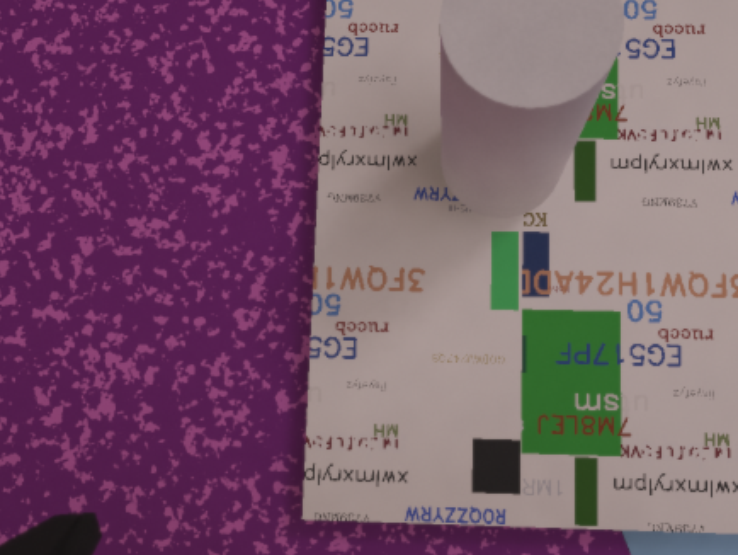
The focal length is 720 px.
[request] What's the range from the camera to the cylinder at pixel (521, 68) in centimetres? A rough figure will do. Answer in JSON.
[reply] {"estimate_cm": 14}
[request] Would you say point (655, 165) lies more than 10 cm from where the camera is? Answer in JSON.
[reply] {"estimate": true}
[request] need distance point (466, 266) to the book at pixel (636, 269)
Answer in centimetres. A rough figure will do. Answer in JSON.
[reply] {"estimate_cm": 5}
